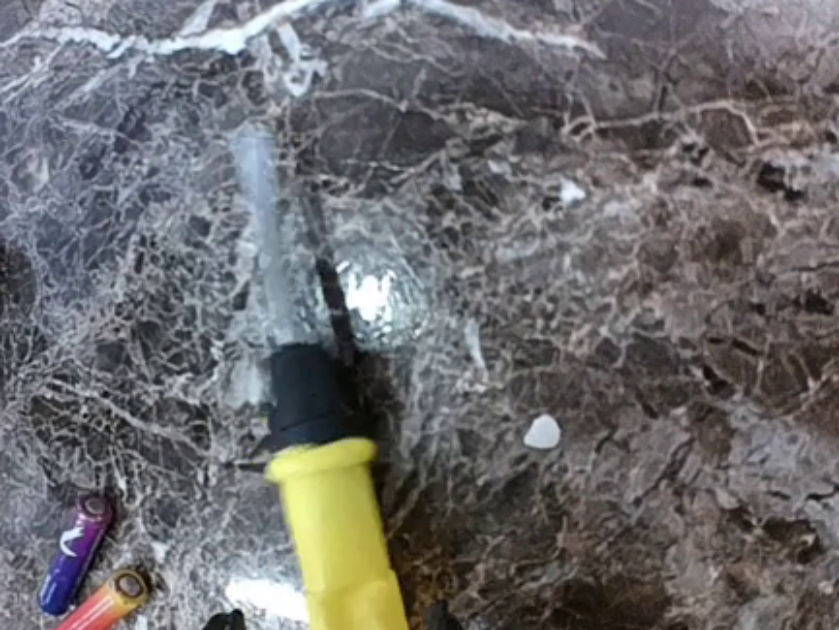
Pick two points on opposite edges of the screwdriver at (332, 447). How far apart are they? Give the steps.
Real size ≈ 1.8 cm
Endpoints: (272, 459), (371, 440)
Size in pixels = sqrt((371 - 272)^2 + (459 - 440)^2) = 101 px
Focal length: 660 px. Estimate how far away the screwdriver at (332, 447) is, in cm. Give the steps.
Depth = focal length * real size / size in pixels = 660 * 1.8 / 101 = 11.8 cm
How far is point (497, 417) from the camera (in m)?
0.111
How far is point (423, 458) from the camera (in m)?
0.118
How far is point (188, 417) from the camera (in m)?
0.152
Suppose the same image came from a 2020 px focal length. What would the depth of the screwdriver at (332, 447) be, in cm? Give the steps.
Depth = focal length * real size / size in pixels = 2020 * 1.8 / 101 = 36.0 cm
